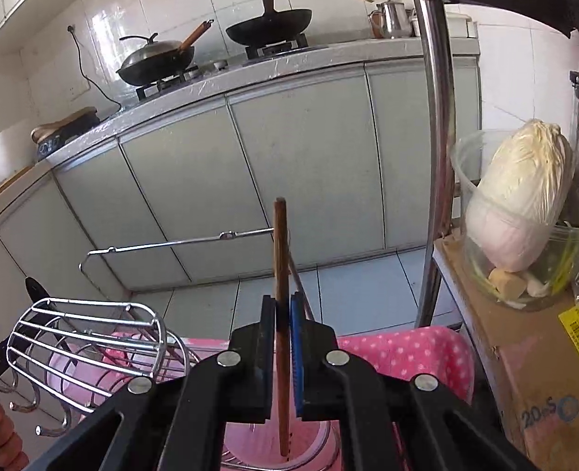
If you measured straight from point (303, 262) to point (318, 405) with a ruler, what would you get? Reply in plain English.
In the real scene, point (303, 262) and point (318, 405) are separated by 1035 mm, point to point.
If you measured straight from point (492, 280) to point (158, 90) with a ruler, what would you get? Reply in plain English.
In the real scene, point (492, 280) and point (158, 90) are separated by 1195 mm, point to point.
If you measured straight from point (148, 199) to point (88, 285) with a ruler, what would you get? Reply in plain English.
In the real scene, point (148, 199) and point (88, 285) are separated by 489 mm, point to point.
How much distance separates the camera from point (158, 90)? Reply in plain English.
From the viewpoint of this photo, point (158, 90) is 951 mm away.
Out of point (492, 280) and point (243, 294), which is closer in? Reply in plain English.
In the comparison between point (492, 280) and point (243, 294), the closer to the camera is point (492, 280).
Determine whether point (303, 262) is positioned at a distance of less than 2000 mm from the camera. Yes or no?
yes
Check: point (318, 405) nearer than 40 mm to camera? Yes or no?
no
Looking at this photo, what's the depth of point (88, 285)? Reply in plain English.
The distance between the lens and point (88, 285) is 984 mm.
